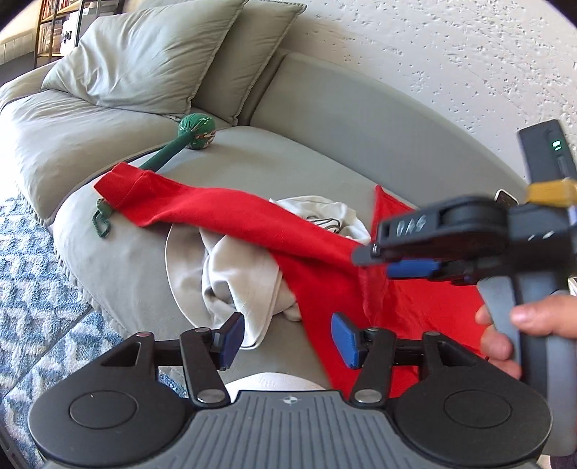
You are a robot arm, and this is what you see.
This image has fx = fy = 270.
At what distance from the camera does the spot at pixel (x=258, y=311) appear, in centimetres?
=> about 21.9cm
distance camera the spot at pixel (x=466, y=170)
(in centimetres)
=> about 59.0cm
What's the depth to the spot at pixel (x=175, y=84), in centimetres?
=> about 56.3cm
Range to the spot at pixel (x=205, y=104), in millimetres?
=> about 680mm
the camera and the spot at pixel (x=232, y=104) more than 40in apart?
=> no
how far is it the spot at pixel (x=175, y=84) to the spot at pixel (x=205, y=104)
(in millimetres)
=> about 128mm
